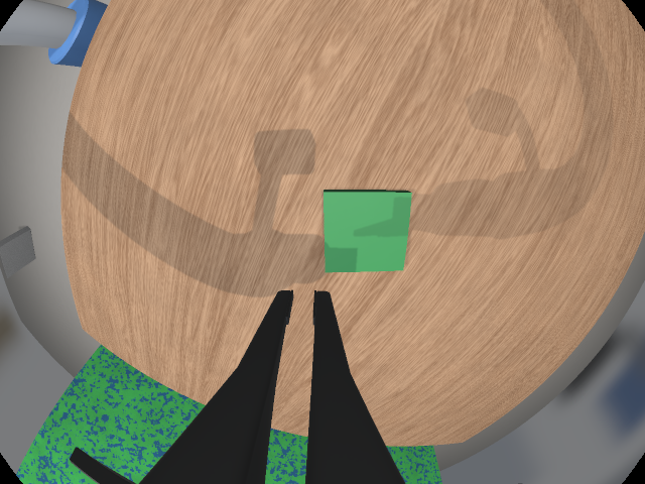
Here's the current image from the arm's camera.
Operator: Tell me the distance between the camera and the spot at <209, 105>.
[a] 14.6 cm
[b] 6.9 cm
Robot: [a]
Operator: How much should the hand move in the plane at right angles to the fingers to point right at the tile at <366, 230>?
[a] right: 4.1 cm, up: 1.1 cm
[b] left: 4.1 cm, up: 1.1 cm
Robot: [a]
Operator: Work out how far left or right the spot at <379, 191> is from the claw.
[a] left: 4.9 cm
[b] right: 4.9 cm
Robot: [b]
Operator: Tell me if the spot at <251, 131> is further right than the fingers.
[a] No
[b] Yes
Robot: [a]
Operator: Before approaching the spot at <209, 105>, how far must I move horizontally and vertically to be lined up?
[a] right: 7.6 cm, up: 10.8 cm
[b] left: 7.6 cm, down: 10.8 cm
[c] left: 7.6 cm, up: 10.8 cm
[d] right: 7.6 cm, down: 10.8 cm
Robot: [c]
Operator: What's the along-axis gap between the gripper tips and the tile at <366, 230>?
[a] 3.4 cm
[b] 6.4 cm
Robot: [b]
